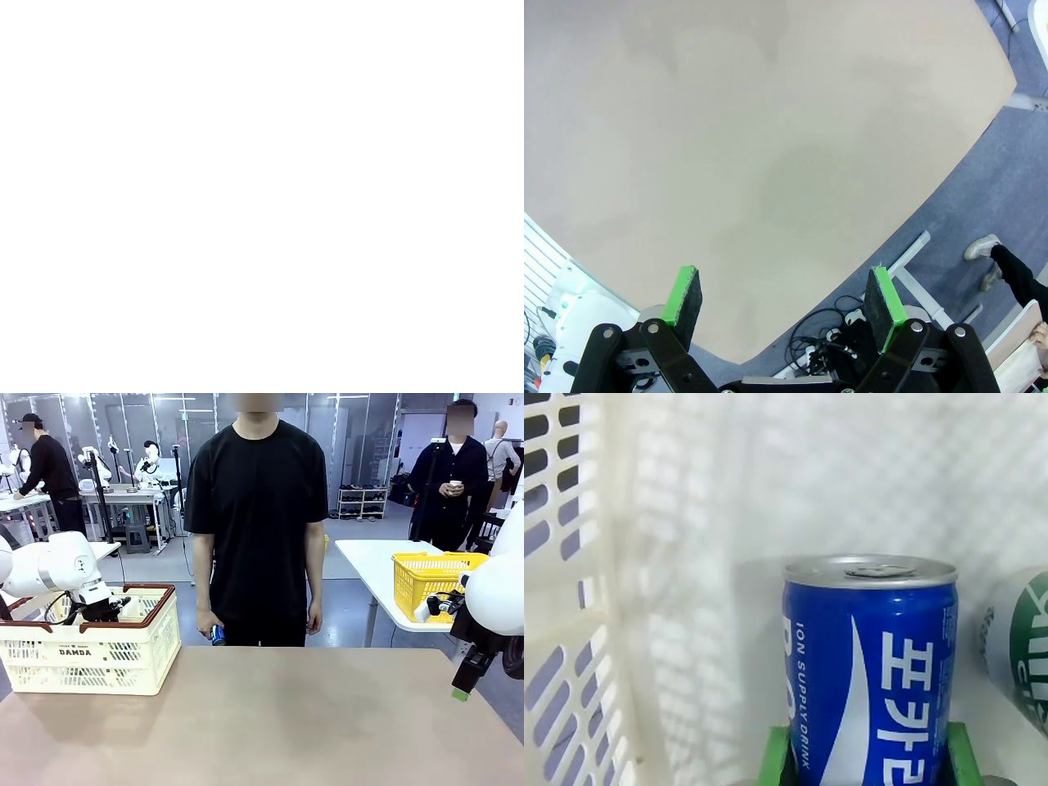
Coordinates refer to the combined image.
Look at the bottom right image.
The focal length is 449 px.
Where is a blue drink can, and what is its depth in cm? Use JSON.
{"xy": [869, 684], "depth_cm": 11.0}
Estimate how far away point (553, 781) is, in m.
0.11
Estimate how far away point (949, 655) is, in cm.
11.6
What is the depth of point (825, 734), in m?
0.12
